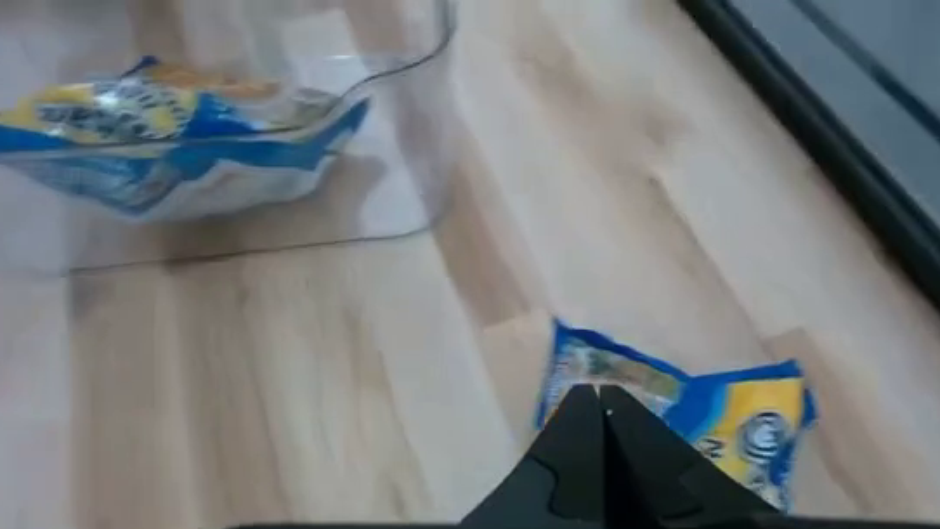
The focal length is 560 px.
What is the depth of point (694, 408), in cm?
23.7
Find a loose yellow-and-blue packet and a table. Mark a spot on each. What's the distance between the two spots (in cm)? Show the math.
Loose yellow-and-blue packet: at (687, 411), depth ≈ 23.7 cm
Table: at (254, 417), depth ≈ 25.3 cm
Difference in the image plane ≈ 19.2 cm
Depth difference = 25.3 - 23.7 = 1.6 cm
Distance = √(difference in the image plane² + depth difference²) = √(19.2² + 1.6²) = 19.3 cm
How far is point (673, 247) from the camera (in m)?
0.31
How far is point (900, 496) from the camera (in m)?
0.25
